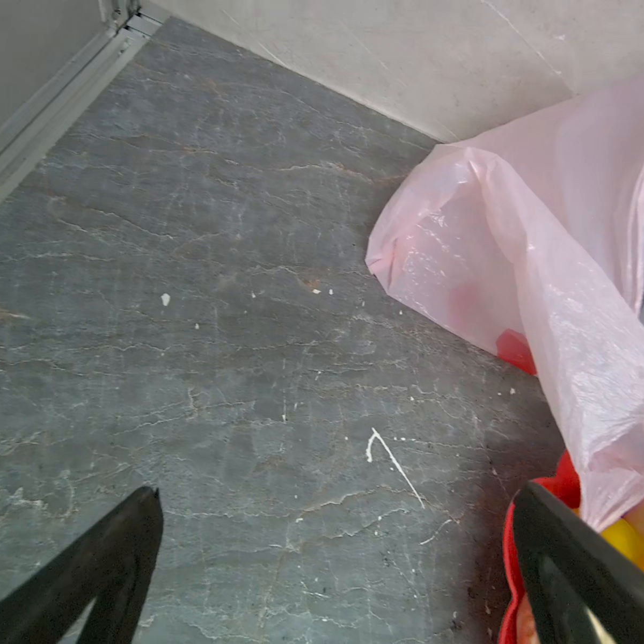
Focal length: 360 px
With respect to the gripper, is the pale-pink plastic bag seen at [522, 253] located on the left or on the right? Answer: right
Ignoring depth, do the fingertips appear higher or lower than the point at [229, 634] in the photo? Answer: higher
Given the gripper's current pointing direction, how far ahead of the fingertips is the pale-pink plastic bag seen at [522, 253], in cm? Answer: 16.2
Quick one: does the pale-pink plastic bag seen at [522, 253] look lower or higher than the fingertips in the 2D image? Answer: higher
